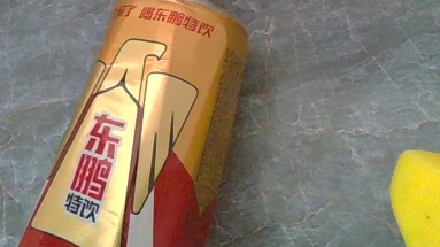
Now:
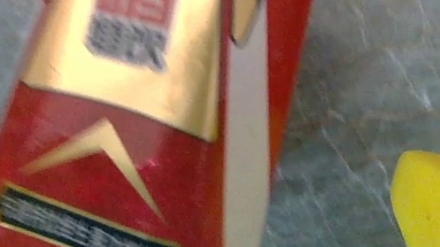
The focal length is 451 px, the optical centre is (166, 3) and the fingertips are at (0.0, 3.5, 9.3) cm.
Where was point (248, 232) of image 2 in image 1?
out of view
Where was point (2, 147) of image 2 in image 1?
out of view
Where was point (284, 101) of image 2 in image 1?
out of view
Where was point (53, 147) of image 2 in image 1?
out of view
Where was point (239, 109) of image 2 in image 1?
out of view
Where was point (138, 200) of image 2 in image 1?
out of view
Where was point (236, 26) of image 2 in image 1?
[134, 203]
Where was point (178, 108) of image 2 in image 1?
[100, 246]
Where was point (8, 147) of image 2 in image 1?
out of view
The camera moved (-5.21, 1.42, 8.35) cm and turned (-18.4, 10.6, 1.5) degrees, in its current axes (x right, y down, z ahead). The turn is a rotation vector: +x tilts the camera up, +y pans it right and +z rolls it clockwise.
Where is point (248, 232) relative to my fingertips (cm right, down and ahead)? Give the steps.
Match in image 1: out of view, so can't triangulate
Depth by eye ≈ 8.6 cm
Right of the camera = (x − centre x) × depth ÷ focal length = (248 − 166) × 8.6 ÷ 451 = 1.6 cm
Down from the camera = (y − centre y) × depth ÷ focal length = (232 − 3) × 8.6 ÷ 451 = 4.4 cm
From the fingertips = (right, down, depth) − fingertips = (1.6, 4.4, 8.6) − (0.0, 3.5, 9.3) = (1.6, 0.9, -0.7) cm
Between the fingers? yes
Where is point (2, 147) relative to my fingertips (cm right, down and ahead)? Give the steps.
Match in image 1: out of view, so can't triangulate
Depth by eye ≈ 8.6 cm
Right of the camera = (x − centre x) × depth ÷ focal length = (2 − 166) × 8.6 ÷ 451 = -3.1 cm
Down from the camera = (y − centre y) × depth ÷ focal length = (147 − 3) × 8.6 ÷ 451 = 2.7 cm
From the fingertips = (right, down, depth) − fingertips = (-3.1, 2.7, 8.6) − (0.0, 3.5, 9.3) = (-3.1, -0.8, -0.7) cm
Between the fingers? maybe
